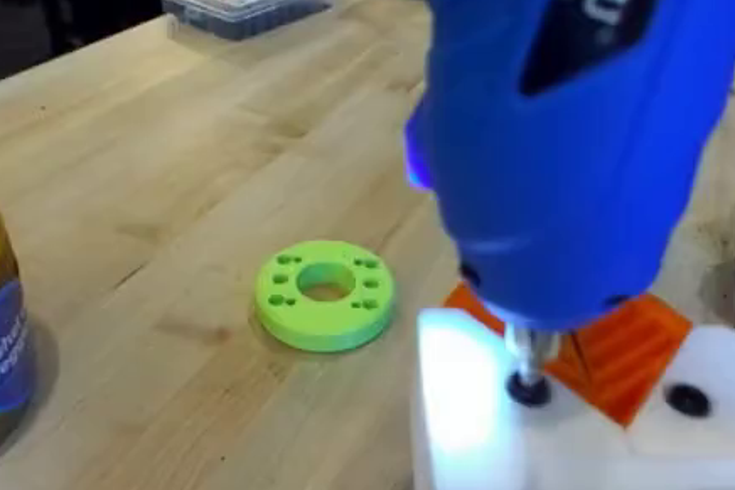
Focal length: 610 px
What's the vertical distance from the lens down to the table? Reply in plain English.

The camera is 28.6 cm above the table.

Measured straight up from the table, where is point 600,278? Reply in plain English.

Relative to the table, the height of point 600,278 is 21.8 cm.

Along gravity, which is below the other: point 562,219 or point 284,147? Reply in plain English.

The one that's lower is point 284,147.

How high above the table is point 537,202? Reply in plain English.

Point 537,202 is 23.2 cm above the table.

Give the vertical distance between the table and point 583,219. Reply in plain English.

Measured up from the table, point 583,219 is at 23.0 cm.

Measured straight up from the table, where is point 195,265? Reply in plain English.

Point 195,265 is 0.0 cm above the table.

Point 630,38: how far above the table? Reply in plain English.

Point 630,38 is 25.8 cm above the table.

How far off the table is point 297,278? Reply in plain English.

Measured up from the table, point 297,278 is at 1.8 cm.

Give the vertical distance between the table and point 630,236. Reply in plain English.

Point 630,236 is 22.7 cm above the table.

